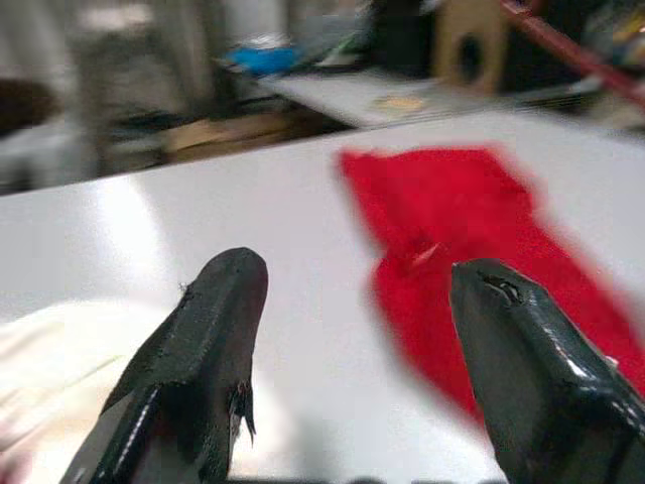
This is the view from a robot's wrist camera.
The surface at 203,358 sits 6.2 cm from the camera.
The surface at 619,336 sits 26.7 cm from the camera.
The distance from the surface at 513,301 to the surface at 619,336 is 25.4 cm.
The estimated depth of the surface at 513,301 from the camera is 7.4 cm.
